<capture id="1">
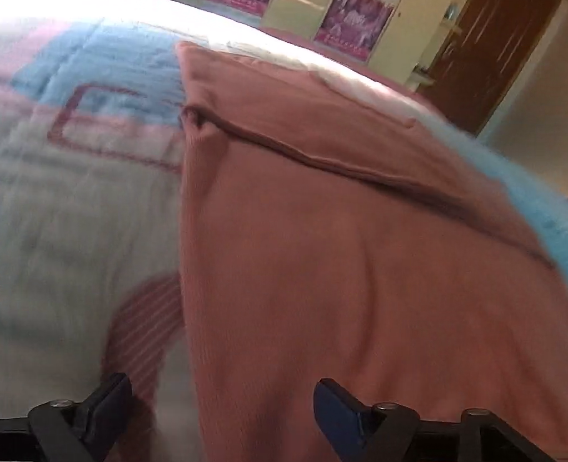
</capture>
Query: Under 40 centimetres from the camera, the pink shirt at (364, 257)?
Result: Yes.
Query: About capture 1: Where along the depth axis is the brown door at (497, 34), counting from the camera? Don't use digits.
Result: Two hundred ninety-three centimetres.
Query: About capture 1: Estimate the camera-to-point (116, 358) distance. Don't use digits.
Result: Fifteen centimetres.
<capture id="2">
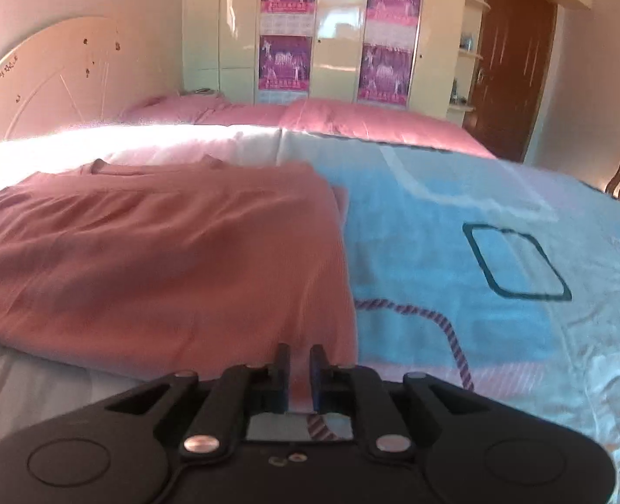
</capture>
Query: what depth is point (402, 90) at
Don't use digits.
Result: Two hundred thirty-three centimetres.
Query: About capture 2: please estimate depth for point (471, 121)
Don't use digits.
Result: Two hundred eighty-three centimetres.
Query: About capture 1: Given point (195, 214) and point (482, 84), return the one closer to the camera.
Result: Point (195, 214).
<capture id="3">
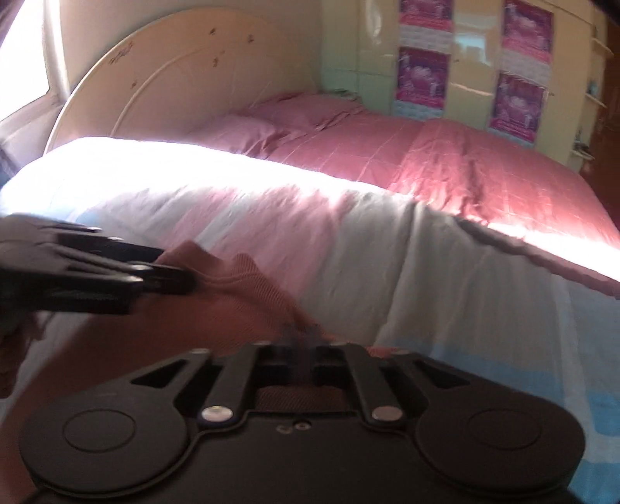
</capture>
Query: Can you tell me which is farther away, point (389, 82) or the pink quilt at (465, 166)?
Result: Point (389, 82).
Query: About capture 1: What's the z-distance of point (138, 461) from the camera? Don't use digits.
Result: Twelve centimetres.
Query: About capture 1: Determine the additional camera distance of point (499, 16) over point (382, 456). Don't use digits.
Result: Two hundred seventy-five centimetres.
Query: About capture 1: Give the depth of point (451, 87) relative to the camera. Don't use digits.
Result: Three hundred twenty-six centimetres.
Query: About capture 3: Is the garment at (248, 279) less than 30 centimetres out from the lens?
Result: Yes.
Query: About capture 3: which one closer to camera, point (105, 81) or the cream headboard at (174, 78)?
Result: Point (105, 81).
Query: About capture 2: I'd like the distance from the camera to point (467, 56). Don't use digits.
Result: Two hundred thirty-nine centimetres.
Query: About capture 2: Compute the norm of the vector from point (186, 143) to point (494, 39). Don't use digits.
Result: Three hundred thirty-four centimetres.
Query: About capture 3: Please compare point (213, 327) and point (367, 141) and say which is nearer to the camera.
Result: Point (213, 327).
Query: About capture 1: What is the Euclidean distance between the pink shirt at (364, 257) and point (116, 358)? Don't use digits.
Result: Seventeen centimetres.
